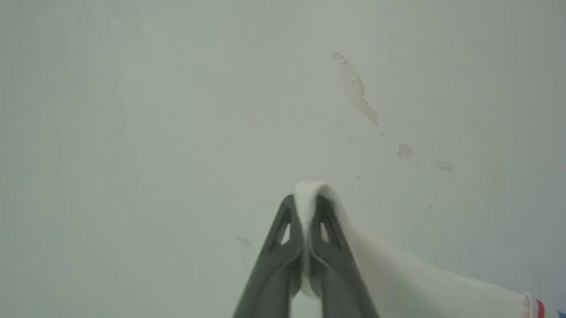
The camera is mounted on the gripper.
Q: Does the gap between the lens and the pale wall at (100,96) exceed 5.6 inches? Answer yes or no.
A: Yes
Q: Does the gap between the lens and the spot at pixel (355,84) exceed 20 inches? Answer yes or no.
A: No
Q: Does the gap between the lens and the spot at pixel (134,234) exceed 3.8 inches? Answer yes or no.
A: Yes
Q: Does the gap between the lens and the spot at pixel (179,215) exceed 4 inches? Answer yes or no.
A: Yes
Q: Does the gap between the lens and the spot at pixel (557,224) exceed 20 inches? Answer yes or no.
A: No
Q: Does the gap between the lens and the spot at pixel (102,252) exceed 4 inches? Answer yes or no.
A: Yes
